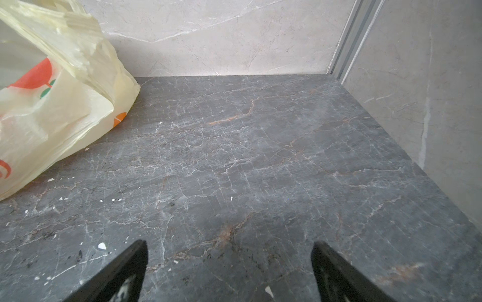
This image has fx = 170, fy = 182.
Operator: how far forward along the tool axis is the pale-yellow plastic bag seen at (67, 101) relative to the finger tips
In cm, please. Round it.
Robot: 13 cm
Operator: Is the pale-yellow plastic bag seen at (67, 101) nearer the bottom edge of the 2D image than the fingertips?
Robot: No
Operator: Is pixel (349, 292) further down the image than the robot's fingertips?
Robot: Yes
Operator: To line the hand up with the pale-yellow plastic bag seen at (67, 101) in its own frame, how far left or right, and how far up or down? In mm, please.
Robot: Left: 174 mm, up: 50 mm
